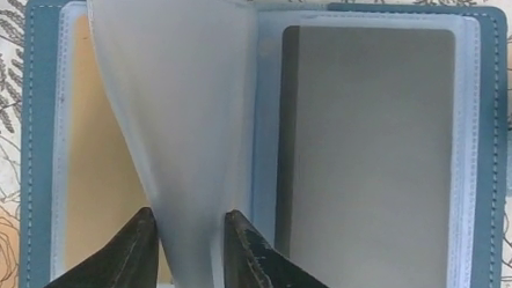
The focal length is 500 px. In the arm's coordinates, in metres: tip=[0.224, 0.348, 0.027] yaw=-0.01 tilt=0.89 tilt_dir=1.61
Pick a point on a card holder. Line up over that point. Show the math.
Card holder: at (189, 76)
Where the gripper would land: (191, 219)
Error right in the picture ≈ 0.000 m
Error up in the picture ≈ 0.044 m
Picture right, in the arm's axes = (cos(yaw), sin(yaw)) = (cos(-0.01), sin(-0.01)) = (1.000, -0.010)
Picture up, in the arm's axes = (-sin(yaw), cos(yaw)) = (0.010, 1.000)
Move = error right × picture right + error up × picture up = 0.000 × (1.000, -0.010) + 0.044 × (0.010, 1.000) = (0.000, 0.044) m
Goal = tip + move = (0.224, 0.348) + (0.000, 0.044) = (0.224, 0.392) m
Length of the move = √(0.000² + 0.044²) = 0.044 m
Lined up before the move (within 0.02 m)? 0.044 ≥ 0.02, so no
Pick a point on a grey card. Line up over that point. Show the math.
Grey card: at (366, 88)
Where the gripper would land: (191, 219)
Error right in the picture ≈ 0.056 m
Error up in the picture ≈ 0.041 m
Picture right, in the arm's axes = (cos(yaw), sin(yaw)) = (cos(-0.01), sin(-0.01)) = (1.000, -0.010)
Picture up, in the arm's axes = (-sin(yaw), cos(yaw)) = (0.010, 1.000)
Move = error right × picture right + error up × picture up = 0.056 × (1.000, -0.010) + 0.041 × (0.010, 1.000) = (0.056, 0.040) m
Goal = tip + move = (0.224, 0.348) + (0.056, 0.040) = (0.280, 0.388) m
Length of the move = √(0.056² + 0.040²) = 0.069 m
Lined up before the move (within 0.02 m)? 0.069 ≥ 0.02, so no
